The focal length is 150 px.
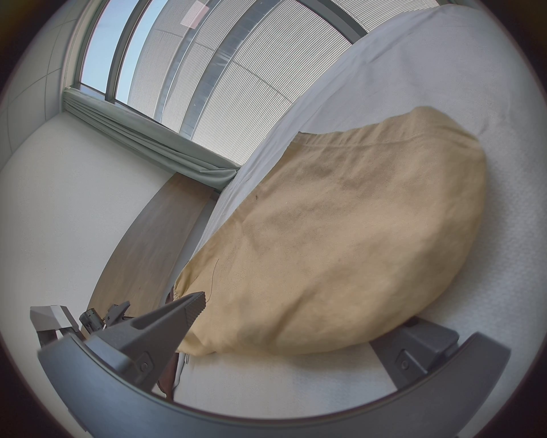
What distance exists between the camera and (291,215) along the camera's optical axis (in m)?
0.139

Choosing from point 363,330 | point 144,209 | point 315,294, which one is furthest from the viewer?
point 144,209

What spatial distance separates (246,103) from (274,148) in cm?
84.7

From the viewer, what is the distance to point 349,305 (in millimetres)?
48

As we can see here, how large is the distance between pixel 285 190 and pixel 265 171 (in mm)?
188

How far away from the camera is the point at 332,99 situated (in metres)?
0.228

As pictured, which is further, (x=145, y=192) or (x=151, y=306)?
(x=145, y=192)

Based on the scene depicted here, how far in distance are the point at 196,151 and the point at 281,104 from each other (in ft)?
2.445

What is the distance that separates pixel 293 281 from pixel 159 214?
116.4cm

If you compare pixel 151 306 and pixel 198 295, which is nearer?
pixel 198 295

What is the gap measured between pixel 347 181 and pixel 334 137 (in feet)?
0.270

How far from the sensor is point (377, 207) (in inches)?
2.37

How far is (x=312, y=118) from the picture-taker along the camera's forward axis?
26.8 cm

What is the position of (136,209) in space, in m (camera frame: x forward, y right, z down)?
(0.824, -0.981, -0.070)

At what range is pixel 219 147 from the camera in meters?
1.181

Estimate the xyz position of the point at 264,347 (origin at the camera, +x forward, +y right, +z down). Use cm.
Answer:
(6.9, -0.4, 7.5)

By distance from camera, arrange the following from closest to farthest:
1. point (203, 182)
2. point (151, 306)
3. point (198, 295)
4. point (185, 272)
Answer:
point (198, 295), point (185, 272), point (151, 306), point (203, 182)

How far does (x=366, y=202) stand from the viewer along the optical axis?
69 mm

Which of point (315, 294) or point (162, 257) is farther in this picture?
point (162, 257)

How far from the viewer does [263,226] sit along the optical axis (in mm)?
180

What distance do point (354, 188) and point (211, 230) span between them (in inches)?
25.59

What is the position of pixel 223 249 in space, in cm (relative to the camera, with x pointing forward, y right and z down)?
(27.6, -9.6, 5.8)

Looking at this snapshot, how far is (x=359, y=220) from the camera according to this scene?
0.220 feet
